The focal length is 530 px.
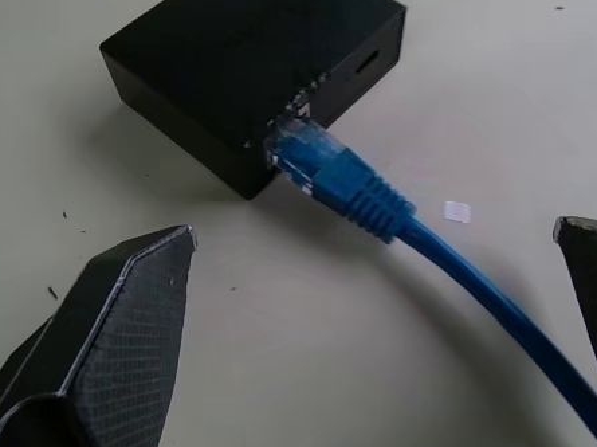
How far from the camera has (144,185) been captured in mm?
130

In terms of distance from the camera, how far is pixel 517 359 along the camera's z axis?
10.3cm

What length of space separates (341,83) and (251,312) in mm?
56

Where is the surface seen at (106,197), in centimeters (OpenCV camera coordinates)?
(-4.4, -0.6, 12.9)

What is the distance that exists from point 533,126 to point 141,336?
0.337 feet

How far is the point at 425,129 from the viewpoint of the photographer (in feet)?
0.432

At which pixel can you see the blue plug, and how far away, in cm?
(328, 169), 11.1 cm

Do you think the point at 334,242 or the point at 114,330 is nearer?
the point at 114,330

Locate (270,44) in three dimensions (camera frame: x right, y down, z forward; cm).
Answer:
(-0.6, -4.1, 12.4)

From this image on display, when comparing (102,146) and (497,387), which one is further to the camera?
(102,146)

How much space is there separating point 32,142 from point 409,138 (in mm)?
92

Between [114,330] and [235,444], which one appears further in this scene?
[235,444]

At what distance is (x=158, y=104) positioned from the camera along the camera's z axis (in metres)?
0.123

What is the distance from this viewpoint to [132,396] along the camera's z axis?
72 millimetres

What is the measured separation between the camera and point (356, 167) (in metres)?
0.110

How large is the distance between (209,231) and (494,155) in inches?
2.69

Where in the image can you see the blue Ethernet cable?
(450, 261)

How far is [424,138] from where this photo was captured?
0.130 metres

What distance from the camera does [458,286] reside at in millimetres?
113
